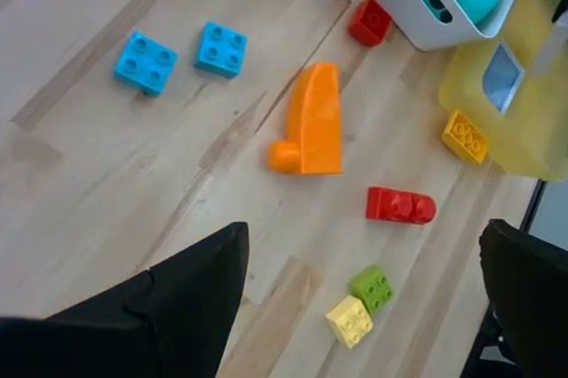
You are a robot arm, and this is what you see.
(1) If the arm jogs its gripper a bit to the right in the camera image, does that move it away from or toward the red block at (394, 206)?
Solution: toward
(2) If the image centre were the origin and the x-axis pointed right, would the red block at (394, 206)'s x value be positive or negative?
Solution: positive
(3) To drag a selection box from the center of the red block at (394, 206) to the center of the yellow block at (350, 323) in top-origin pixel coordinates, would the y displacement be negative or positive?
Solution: positive
